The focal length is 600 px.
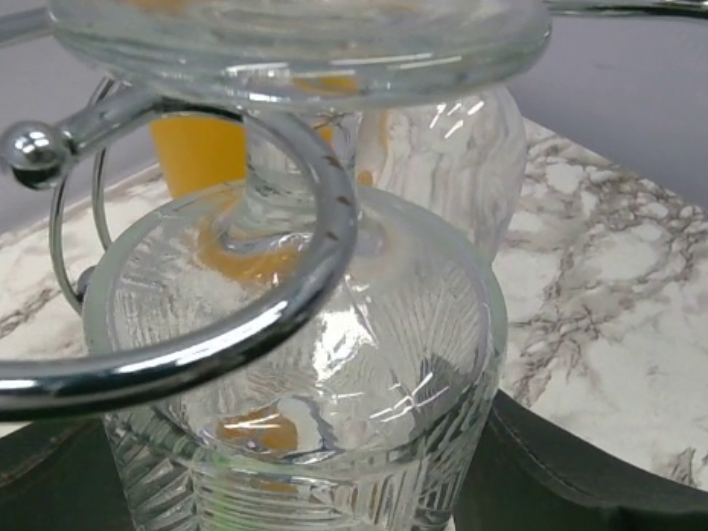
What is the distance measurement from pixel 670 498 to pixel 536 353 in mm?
419

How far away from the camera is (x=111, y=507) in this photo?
110 mm

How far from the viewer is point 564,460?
8.5 cm

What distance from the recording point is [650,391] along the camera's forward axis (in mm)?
458

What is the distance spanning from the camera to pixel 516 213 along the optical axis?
1.951 feet

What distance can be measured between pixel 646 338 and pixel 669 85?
29.9cm

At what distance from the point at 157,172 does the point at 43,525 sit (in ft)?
1.735

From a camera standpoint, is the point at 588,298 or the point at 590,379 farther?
the point at 588,298

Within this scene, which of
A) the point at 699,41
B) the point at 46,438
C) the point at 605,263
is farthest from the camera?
the point at 699,41

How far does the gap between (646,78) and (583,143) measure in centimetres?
9.9

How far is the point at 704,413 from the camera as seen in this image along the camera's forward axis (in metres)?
0.450

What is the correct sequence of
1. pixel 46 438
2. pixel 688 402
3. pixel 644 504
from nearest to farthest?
1. pixel 644 504
2. pixel 46 438
3. pixel 688 402

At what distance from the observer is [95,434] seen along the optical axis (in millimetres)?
103

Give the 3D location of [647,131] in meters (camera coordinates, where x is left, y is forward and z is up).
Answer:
(-0.322, 0.675, 0.146)

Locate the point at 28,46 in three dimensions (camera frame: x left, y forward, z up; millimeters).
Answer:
(244, 440, 164)

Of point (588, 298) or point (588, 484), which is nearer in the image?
point (588, 484)

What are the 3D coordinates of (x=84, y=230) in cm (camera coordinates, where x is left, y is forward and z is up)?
(23.5, 51.0, 3.0)

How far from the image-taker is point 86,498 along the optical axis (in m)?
0.098

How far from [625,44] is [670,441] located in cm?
42.8

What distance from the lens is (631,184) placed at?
65.5 centimetres

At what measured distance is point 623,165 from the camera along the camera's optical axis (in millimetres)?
708

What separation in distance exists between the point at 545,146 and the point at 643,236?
0.157m

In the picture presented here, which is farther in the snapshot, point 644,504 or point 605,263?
point 605,263
